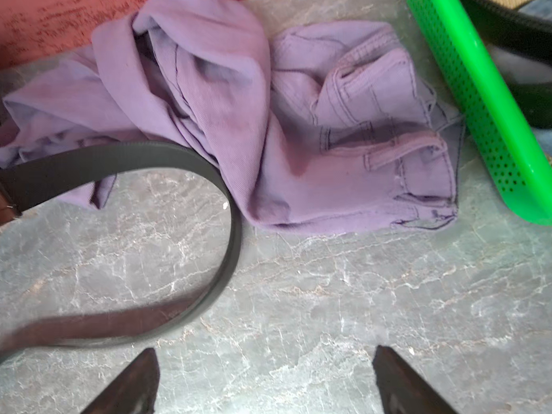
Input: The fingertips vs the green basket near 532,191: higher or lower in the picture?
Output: In the picture, the fingertips appear lower than the green basket near 532,191.
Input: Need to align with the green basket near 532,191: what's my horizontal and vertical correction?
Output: Translate 17.5 centimeters to the right and 2.3 centimeters up.
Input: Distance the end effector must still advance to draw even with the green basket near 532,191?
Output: That'd be 10.2 centimeters.
